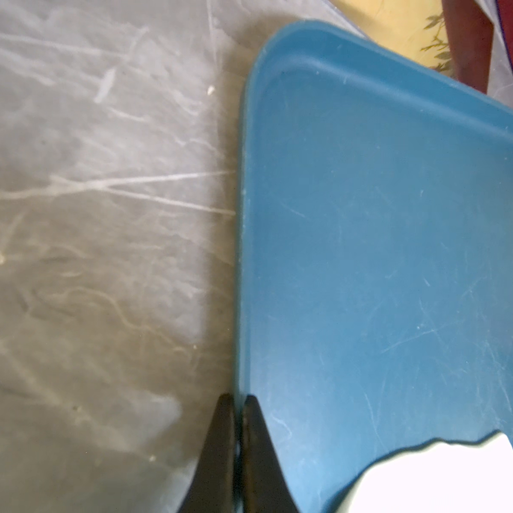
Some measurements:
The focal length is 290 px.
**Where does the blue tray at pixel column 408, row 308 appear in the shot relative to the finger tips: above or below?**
The blue tray at pixel column 408, row 308 appears above the finger tips in the shot.

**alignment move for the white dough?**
11.0 cm right and 6.9 cm down to line up with the white dough.

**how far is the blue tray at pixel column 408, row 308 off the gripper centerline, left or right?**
8.1 cm right.

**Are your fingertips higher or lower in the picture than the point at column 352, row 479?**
The fingertips are higher in the picture.

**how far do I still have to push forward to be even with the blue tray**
Something like 4.4 cm.

